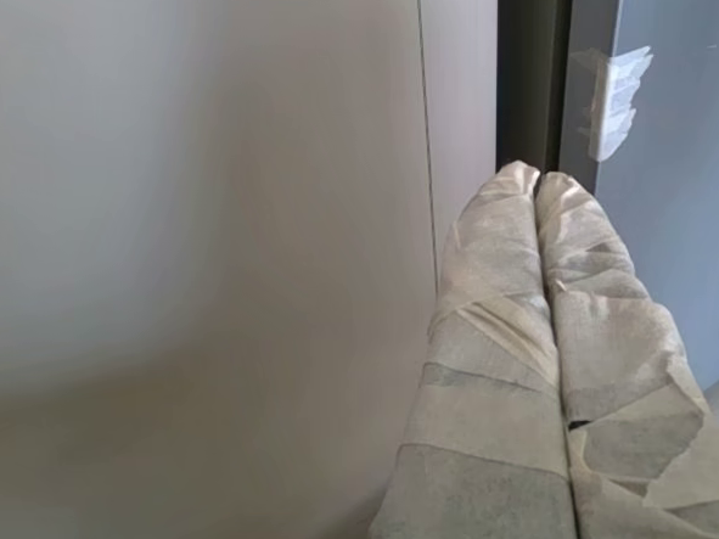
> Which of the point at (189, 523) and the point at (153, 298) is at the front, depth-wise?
The point at (153, 298)
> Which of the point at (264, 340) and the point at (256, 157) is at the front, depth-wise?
The point at (256, 157)
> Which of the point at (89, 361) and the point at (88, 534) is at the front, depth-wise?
The point at (89, 361)
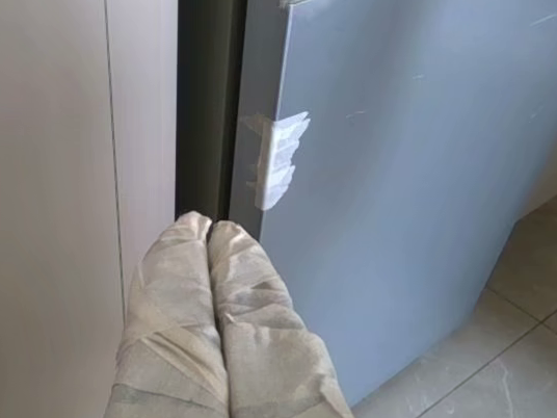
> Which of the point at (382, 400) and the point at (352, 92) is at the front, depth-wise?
The point at (352, 92)
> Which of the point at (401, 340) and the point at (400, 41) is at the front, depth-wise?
The point at (400, 41)
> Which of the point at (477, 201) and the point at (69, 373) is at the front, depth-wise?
The point at (69, 373)
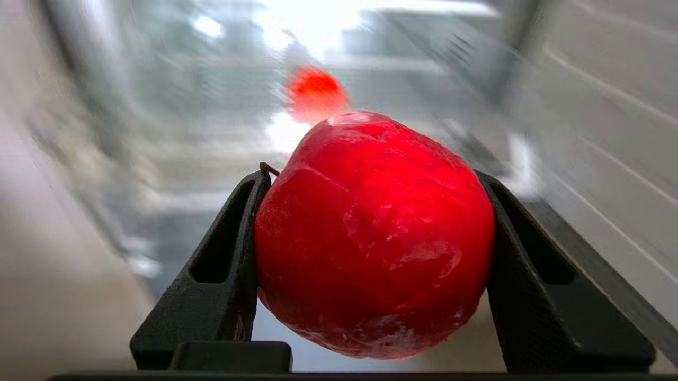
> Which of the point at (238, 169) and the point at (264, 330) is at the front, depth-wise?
The point at (238, 169)
